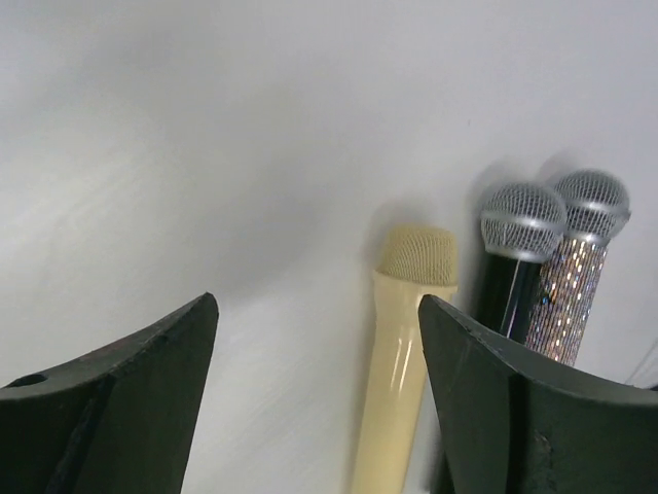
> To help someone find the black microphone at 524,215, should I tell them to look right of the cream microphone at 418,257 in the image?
Yes
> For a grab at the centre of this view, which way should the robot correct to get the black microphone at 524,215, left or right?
Right
